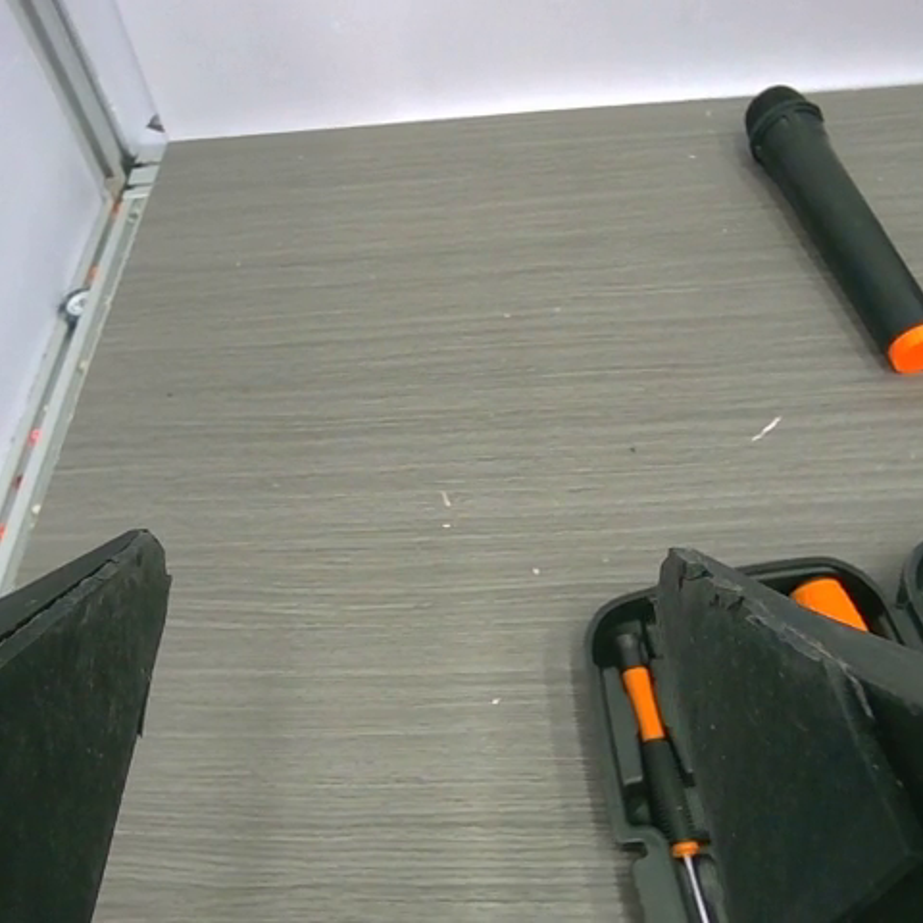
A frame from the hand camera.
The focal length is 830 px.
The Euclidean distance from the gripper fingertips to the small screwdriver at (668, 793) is 9.8 in.
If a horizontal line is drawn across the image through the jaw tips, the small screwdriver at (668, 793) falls below it.
